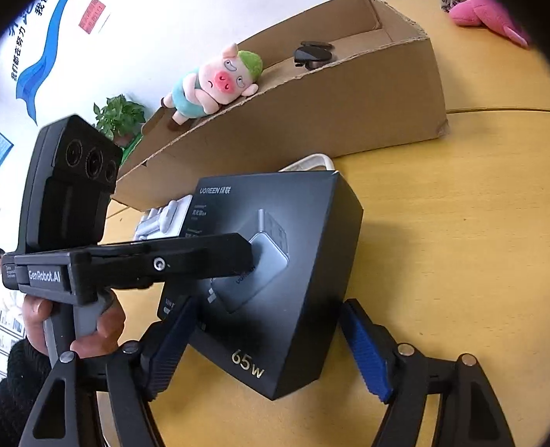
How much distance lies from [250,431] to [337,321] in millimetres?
90

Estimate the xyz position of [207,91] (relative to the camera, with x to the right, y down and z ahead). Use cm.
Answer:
(-10.6, -21.2, 33.0)

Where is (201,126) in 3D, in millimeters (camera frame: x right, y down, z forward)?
(-48, -65, 144)

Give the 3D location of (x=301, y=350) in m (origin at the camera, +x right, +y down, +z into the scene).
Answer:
(0.011, 0.050, 0.084)

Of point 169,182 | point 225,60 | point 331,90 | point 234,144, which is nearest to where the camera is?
point 331,90

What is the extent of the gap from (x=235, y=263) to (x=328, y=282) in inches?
1.51

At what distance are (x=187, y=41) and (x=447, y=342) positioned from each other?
3.614 feet

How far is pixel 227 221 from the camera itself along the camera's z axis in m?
0.114

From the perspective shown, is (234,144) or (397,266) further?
(234,144)

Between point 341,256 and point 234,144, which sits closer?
point 341,256

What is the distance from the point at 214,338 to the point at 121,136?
4.509 feet

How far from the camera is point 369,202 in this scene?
0.140 m

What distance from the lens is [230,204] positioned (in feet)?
0.385

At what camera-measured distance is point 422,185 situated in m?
0.124

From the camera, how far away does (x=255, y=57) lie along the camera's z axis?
32.1 cm

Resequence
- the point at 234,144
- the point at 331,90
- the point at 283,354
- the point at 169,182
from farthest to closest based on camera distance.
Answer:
the point at 169,182 → the point at 234,144 → the point at 331,90 → the point at 283,354

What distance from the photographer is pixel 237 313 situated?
0.094 metres

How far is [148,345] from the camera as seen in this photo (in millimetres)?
69

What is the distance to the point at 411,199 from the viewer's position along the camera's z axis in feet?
0.410

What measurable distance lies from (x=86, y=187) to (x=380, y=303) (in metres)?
0.195

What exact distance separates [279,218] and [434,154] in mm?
117

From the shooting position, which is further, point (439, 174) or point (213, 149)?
point (213, 149)

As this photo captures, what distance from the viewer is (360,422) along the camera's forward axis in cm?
8.0
